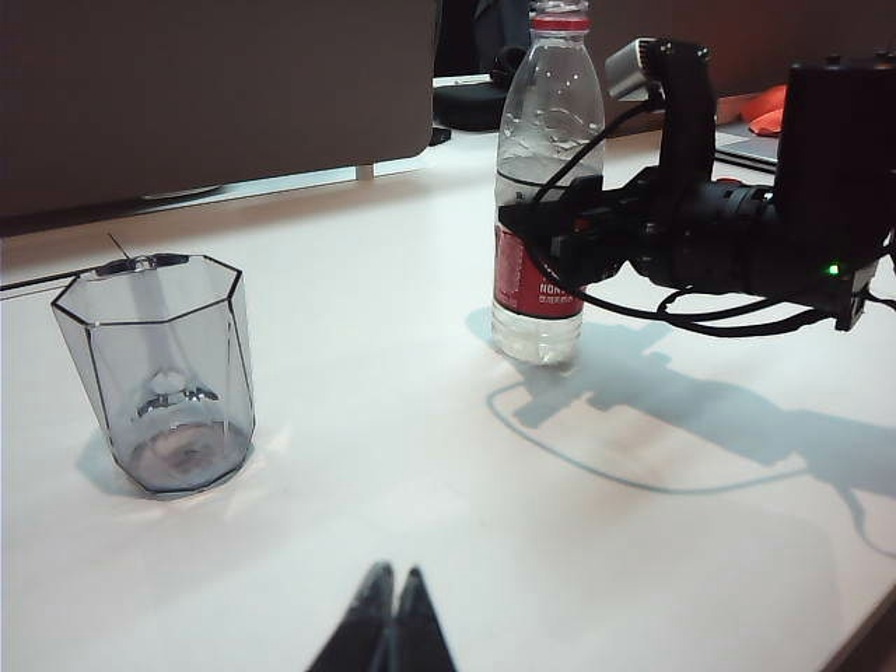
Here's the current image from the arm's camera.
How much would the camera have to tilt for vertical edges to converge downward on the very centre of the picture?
60°
